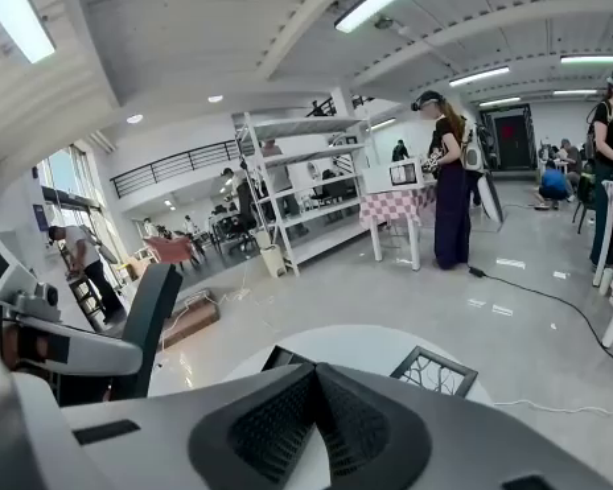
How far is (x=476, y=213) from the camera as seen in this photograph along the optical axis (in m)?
2.710

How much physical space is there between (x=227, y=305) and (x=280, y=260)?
861 millimetres

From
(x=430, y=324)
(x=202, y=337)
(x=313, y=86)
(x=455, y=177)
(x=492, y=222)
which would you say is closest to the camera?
(x=430, y=324)

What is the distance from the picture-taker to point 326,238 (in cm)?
297.4

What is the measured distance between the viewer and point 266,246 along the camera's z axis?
2.631 metres

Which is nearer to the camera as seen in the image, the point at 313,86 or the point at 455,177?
the point at 455,177

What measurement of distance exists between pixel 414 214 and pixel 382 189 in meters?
0.393

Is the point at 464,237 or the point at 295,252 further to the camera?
the point at 295,252

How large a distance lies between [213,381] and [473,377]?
149.8 cm

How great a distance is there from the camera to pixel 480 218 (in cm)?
245.6

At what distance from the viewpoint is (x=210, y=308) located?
6.495 ft

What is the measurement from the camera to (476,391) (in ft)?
0.570

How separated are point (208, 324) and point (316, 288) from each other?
119.1 centimetres

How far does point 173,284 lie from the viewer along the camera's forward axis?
0.167 meters

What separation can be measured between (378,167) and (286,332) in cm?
162.6

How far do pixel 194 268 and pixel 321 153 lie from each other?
278.5 cm

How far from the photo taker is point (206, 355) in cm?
139.3

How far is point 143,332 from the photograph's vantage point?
0.129m

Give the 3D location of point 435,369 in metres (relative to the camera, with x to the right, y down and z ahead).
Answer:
(0.195, 0.184, 0.231)

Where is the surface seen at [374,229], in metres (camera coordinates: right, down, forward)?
(0.706, -0.175, 2.013)

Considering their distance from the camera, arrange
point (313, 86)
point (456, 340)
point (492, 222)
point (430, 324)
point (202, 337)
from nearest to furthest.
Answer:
point (456, 340) < point (430, 324) < point (202, 337) < point (492, 222) < point (313, 86)

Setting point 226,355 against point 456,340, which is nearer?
point 456,340

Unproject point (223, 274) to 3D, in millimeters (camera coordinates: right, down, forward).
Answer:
(-1091, 366, 2512)
